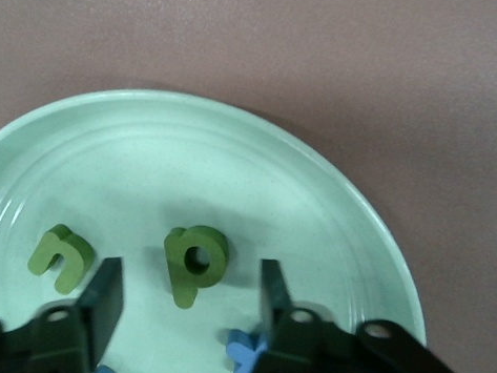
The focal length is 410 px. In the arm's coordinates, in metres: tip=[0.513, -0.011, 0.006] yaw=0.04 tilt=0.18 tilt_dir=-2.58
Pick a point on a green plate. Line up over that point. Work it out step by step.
Green plate: at (124, 166)
Going straight down, the gripper lands at: (190, 293)
Error right in the picture ~ -0.027 m
Error up in the picture ~ 0.050 m
Picture right, in the arm's axes = (cos(yaw), sin(yaw)) = (cos(0.04), sin(0.04)) = (0.999, 0.040)
Picture up, in the arm's axes = (-sin(yaw), cos(yaw)) = (-0.040, 0.999)
Move = error right * picture right + error up * picture up = -0.027 * (0.999, 0.040) + 0.050 * (-0.040, 0.999) = (-0.029, 0.049) m
Goal = tip + move = (0.513, -0.011) + (-0.029, 0.049) = (0.484, 0.038) m
Distance to move = sqrt((-0.029)**2 + 0.049**2) = 0.057 m
Lined up before the move (within 0.02 m)? 0.057 >= 0.02, so no
